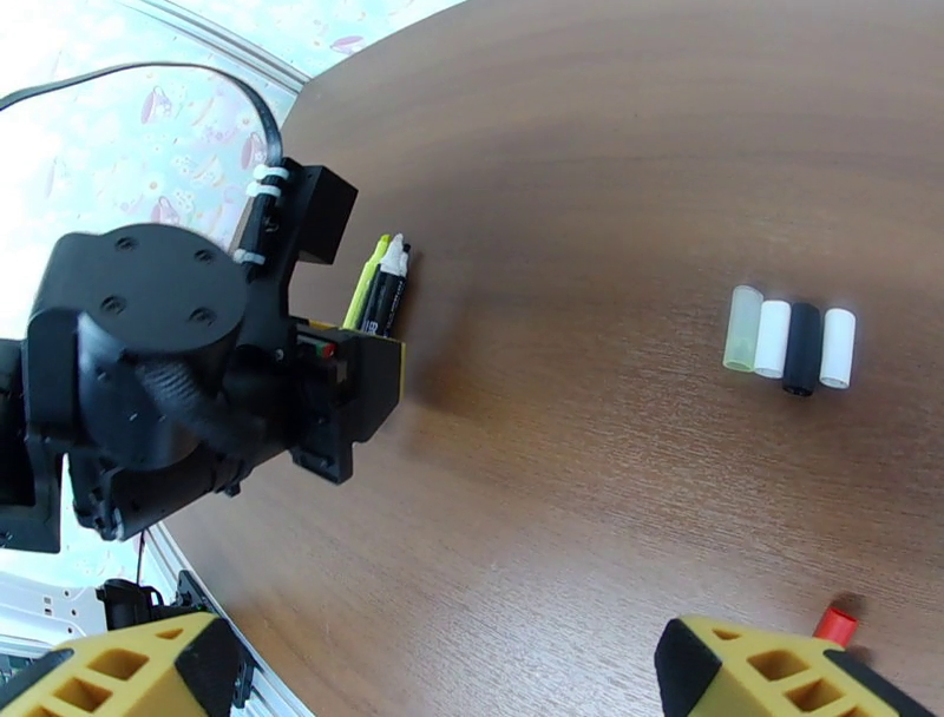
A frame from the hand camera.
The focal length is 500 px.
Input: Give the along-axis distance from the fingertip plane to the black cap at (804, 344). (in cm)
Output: It's 10.0 centimeters.
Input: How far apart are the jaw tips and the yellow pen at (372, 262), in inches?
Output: Something like 12.4 inches.
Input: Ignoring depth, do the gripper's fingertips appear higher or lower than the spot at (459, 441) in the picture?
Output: In the picture, the gripper's fingertips appear lower than the spot at (459, 441).
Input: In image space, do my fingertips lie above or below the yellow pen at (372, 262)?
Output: The fingertips appear below the yellow pen at (372, 262) in the shot.
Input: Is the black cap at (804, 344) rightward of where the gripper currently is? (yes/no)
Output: Yes.
